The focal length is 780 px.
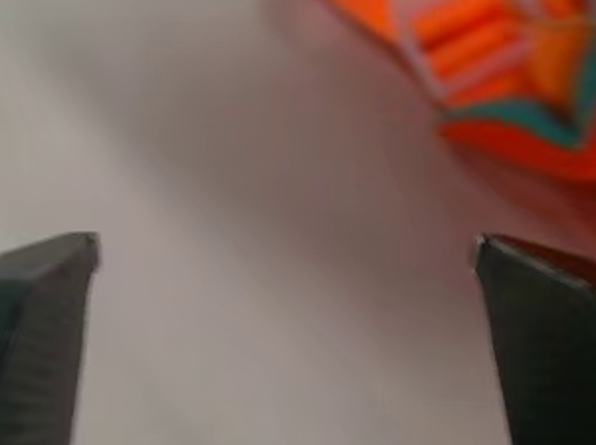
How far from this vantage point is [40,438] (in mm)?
73

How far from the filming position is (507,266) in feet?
0.31

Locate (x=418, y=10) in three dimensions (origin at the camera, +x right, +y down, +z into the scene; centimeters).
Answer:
(3.4, -6.0, 22.6)

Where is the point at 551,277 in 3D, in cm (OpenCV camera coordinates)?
(2.6, 0.6, 8.3)

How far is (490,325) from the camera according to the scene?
100 millimetres

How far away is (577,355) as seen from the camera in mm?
75

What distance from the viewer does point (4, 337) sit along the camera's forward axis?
66mm

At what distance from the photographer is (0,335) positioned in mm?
66

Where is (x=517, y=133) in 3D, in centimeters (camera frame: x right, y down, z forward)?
(5.6, -2.3, 20.3)

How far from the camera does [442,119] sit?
0.763 feet

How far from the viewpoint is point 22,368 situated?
6.8 cm

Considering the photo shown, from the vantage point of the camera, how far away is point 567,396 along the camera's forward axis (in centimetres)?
7.7
